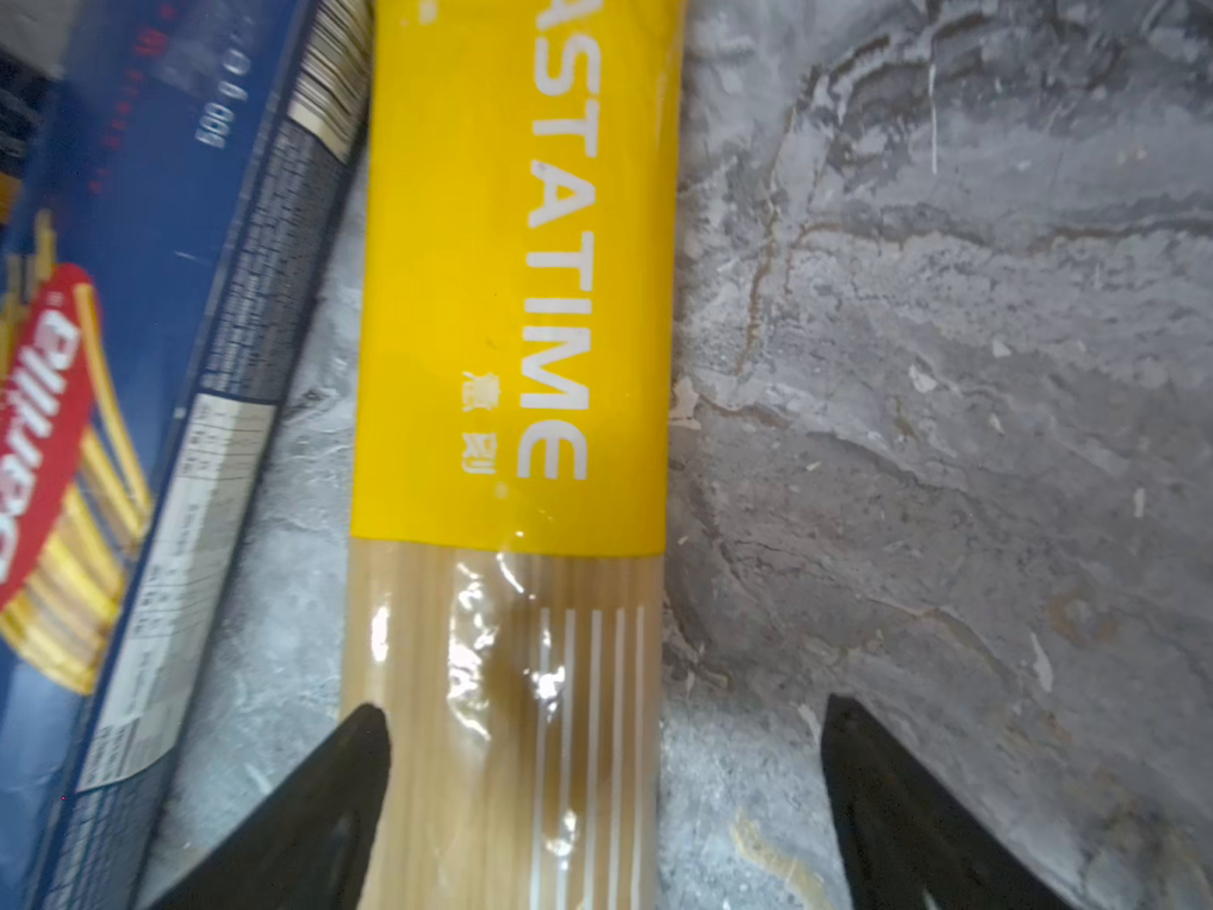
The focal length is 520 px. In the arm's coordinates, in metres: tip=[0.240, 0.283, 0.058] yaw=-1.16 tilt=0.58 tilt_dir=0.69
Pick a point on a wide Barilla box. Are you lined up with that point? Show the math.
Wide Barilla box: at (176, 211)
Spot straight below the gripper: (610, 686)
Offset right in the picture: about -0.102 m
Offset up in the picture: about 0.103 m
Picture right, in the arm's axes = (cos(yaw), sin(yaw)) = (cos(-1.16), sin(-1.16)) = (0.399, -0.917)
Picture up, in the arm's axes = (-sin(yaw), cos(yaw)) = (0.917, 0.399)
Move = offset right * picture right + offset up * picture up = -0.102 * (0.399, -0.917) + 0.103 * (0.917, 0.399) = (0.054, 0.135) m
New position = tip + move = (0.240, 0.283) + (0.054, 0.135) = (0.294, 0.418) m
Length of the move = sqrt(0.054^2 + 0.135^2) = 0.145 m
Lined up (within 0.02 m)? 0.145 >= 0.02, so no
